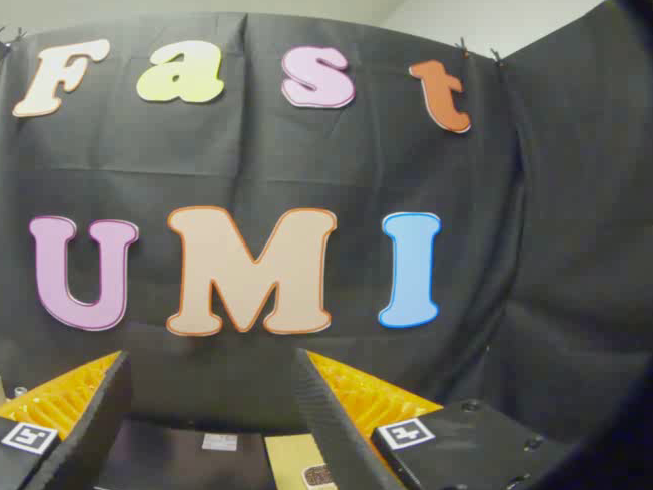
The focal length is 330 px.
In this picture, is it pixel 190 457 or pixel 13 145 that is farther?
pixel 13 145

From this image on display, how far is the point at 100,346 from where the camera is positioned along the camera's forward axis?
23.98 inches

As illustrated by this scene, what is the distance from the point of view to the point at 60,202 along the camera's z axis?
593mm

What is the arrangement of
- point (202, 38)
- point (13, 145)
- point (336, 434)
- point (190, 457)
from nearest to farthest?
1. point (336, 434)
2. point (190, 457)
3. point (13, 145)
4. point (202, 38)

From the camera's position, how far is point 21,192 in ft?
1.827

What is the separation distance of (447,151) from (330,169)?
377 millimetres

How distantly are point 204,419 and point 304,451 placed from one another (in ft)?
0.868

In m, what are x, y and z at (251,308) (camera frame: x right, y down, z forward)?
(-0.159, 0.162, 0.702)

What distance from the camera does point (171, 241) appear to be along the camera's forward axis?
2.184 feet

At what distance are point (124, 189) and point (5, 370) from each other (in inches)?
27.45

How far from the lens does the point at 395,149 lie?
0.830 meters

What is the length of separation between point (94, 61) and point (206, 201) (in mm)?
625

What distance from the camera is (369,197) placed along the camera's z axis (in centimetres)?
80.0

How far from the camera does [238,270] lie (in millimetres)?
698

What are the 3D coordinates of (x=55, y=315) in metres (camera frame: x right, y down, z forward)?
(-0.631, 0.217, 0.579)

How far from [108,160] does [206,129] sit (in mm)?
260

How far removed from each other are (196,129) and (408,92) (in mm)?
625

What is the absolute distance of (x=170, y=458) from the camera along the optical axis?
34.4 centimetres

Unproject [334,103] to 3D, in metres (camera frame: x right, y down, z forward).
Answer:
(0.043, -0.423, 0.806)

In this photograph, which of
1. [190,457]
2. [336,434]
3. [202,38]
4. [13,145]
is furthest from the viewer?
[202,38]

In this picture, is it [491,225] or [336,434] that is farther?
[491,225]

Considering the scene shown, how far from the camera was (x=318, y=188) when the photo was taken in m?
0.767
